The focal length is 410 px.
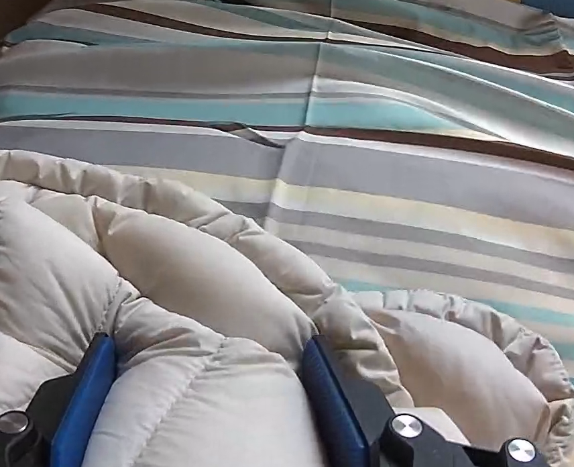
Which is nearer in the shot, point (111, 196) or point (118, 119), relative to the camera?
point (111, 196)

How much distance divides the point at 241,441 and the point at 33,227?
0.282ft

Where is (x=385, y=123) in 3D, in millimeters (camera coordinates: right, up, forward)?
(80, 86, 316)

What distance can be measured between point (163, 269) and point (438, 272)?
119mm

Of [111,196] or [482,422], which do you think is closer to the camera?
[482,422]

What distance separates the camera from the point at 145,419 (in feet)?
0.266

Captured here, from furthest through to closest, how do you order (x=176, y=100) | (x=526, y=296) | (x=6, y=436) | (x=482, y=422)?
(x=176, y=100)
(x=526, y=296)
(x=482, y=422)
(x=6, y=436)

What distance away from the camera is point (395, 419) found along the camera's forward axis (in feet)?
0.255

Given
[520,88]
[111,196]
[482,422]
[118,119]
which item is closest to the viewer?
[482,422]

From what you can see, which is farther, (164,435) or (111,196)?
(111,196)

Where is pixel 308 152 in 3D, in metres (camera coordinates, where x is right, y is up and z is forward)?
(0.013, 0.045, 0.230)

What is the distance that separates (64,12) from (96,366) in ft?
1.852

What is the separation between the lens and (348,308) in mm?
125

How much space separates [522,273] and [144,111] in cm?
30.5

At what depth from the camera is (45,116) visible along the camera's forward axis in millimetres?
322

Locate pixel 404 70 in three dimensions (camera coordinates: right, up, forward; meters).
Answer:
(0.119, 0.155, 0.371)

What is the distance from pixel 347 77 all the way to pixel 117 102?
8.30 inches

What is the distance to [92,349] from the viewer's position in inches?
3.72

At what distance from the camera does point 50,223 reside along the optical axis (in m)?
0.114

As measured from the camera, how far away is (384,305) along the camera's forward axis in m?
0.155

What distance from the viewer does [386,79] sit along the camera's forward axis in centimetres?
36.3

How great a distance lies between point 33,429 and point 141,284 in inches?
2.55

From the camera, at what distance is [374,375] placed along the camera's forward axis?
108mm
